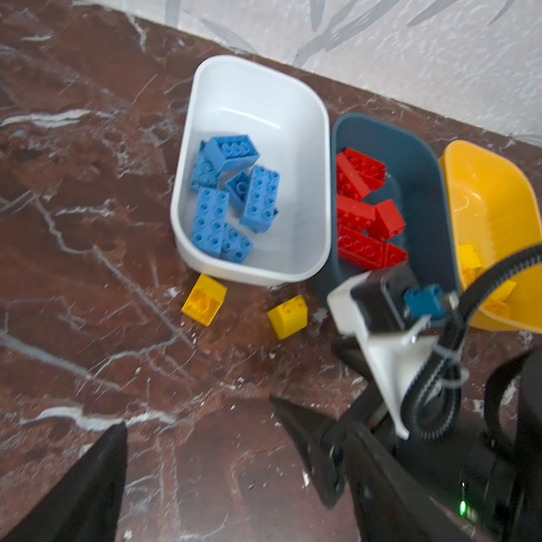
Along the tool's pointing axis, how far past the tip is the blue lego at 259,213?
0.249 metres.
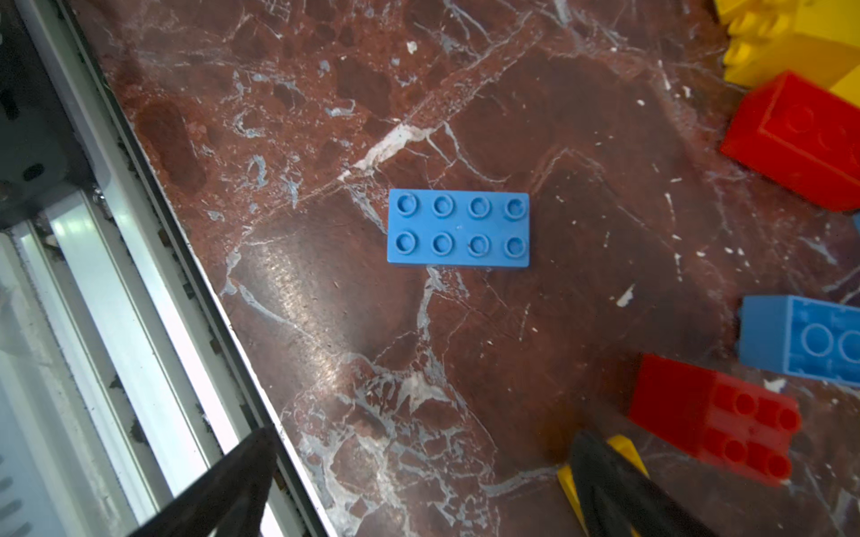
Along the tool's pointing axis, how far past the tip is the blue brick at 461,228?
0.068 metres.
